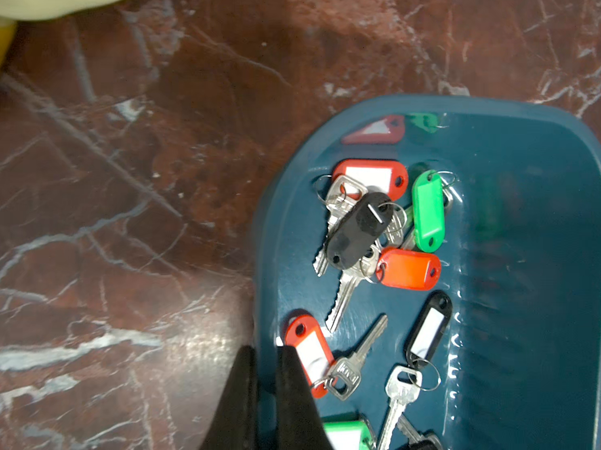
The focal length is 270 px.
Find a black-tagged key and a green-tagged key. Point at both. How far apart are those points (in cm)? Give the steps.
Black-tagged key: at (364, 223), depth ≈ 15.4 cm
Green-tagged key: at (428, 190), depth ≈ 16.0 cm
Offset across the image ≈ 4.4 cm
Depth offset = 16.0 - 15.4 = 0.6 cm
Total distance = √(offset across the image² + depth offset²) = √(4.4² + 0.6²) = 4.4 cm
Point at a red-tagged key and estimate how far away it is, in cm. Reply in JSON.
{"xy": [305, 336], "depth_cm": 15.2}
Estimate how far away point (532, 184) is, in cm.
13.5
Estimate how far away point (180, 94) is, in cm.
14.1
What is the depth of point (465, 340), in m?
0.175
